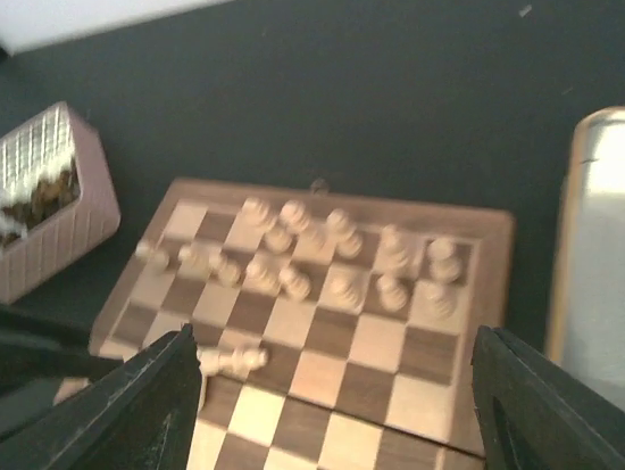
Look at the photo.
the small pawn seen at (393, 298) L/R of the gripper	right
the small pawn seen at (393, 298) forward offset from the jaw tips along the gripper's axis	5.7 inches
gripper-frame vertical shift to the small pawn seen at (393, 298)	4.0 inches down
